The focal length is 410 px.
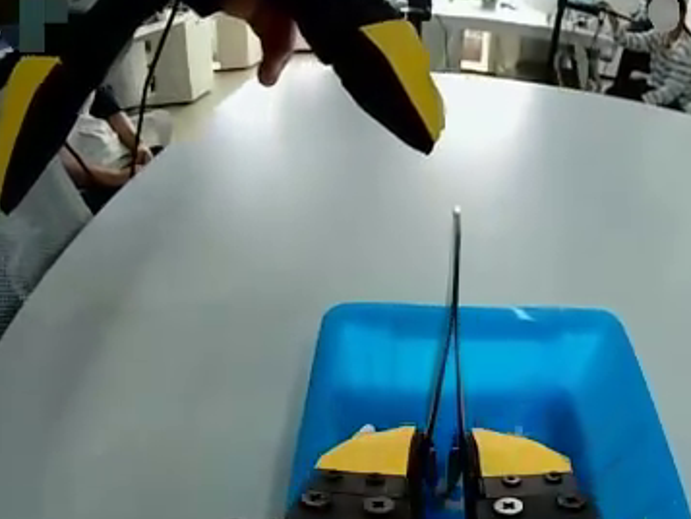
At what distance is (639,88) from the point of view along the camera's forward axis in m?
1.63

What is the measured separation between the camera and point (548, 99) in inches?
21.54

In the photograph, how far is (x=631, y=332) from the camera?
19.4cm

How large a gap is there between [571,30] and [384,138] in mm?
1878

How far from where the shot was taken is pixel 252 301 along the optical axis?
241 mm

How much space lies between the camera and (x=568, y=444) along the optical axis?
0.15 m

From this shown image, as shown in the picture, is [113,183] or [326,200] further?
[113,183]

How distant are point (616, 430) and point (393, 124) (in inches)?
5.51

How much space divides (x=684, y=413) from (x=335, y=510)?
0.624 feet

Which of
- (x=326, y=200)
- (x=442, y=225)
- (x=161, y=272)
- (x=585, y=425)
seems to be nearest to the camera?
(x=585, y=425)

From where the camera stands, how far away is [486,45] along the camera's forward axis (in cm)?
296.1

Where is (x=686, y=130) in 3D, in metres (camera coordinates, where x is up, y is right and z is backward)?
(0.218, 0.548, -0.477)

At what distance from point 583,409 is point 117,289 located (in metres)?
0.29

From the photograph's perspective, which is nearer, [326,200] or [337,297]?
[337,297]

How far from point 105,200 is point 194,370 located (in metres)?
0.78

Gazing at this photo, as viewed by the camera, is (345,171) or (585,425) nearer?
(585,425)

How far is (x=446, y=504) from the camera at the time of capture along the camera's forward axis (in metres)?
0.14

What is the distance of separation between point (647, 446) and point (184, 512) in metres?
0.18

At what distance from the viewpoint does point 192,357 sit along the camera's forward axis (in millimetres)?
210

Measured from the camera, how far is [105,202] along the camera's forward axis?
0.79m

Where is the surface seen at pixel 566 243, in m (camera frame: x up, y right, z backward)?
(0.012, 0.158, -0.264)

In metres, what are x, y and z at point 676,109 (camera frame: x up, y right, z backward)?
(0.763, 1.589, -1.433)

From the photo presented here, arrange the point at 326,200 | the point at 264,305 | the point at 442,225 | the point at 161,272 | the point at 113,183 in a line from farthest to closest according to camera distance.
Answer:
the point at 113,183
the point at 326,200
the point at 442,225
the point at 161,272
the point at 264,305
